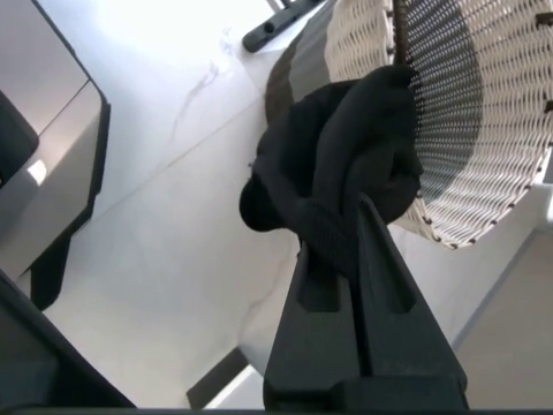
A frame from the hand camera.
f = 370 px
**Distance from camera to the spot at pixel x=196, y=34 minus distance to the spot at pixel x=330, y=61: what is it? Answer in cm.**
23.9 cm

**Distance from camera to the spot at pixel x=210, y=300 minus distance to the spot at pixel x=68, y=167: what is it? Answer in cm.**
35.7 cm

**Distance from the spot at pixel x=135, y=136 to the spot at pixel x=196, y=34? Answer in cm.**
25.1 cm

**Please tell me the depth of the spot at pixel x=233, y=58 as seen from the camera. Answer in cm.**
83.2 cm

